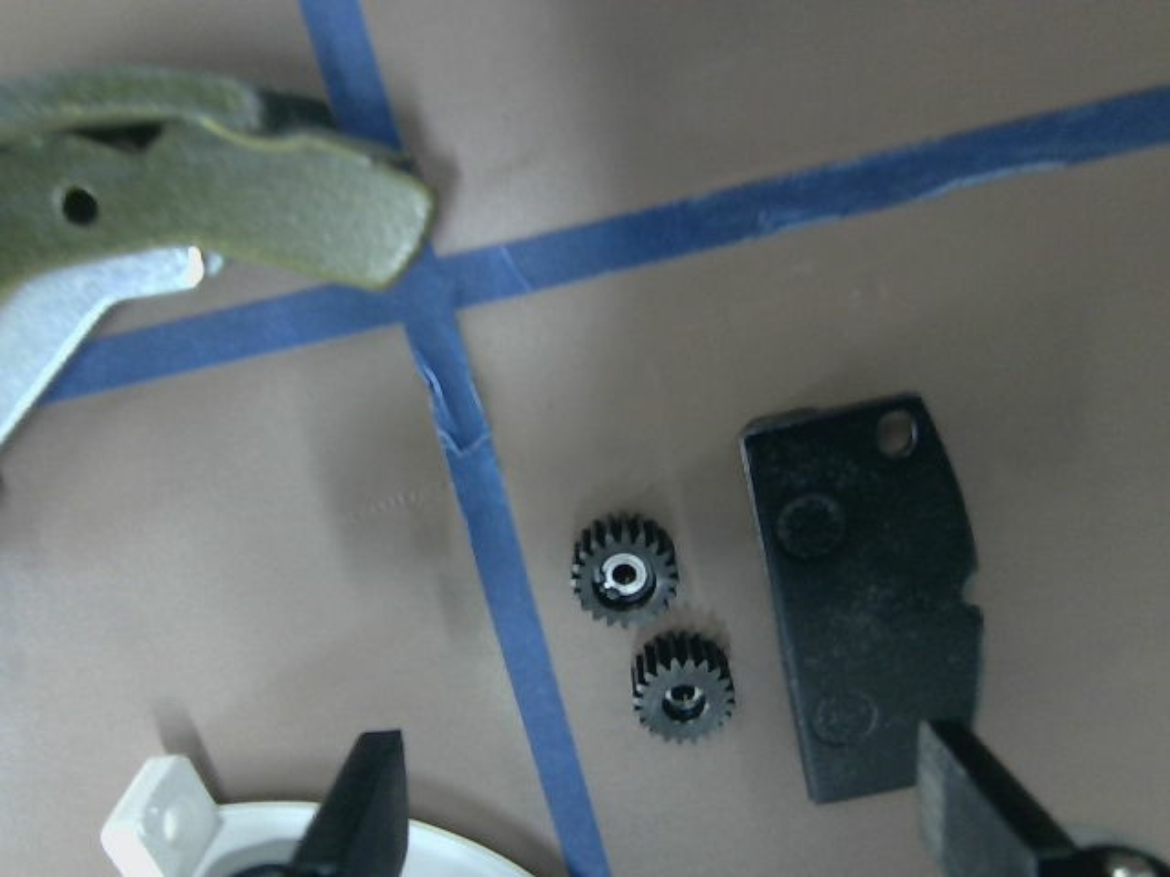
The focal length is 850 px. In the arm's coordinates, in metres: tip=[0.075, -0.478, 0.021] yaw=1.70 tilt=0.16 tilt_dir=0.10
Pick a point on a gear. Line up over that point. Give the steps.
Gear: pixel (684, 693)
Where the gripper would land: (649, 685)
Gap right in the picture ≈ 0.008 m
Gap up in the picture ≈ -0.004 m
Picture right, in the arm's axes = (cos(yaw), sin(yaw)) = (cos(1.70), sin(1.70)) = (-0.129, 0.992)
Picture up, in the arm's axes = (-sin(yaw), cos(yaw)) = (-0.992, -0.129)
Move = gap right × picture right + gap up × picture up = 0.008 × (-0.129, 0.992) + (-0.004) × (-0.992, -0.129) = (0.003, 0.008) m
Target = tip + move = (0.075, -0.478) + (0.003, 0.008) = (0.078, -0.470) m
Distance to move = √(0.003² + 0.008²) = 0.009 m
Lined up already (within 0.02 m)? 0.009 < 0.02, so yes
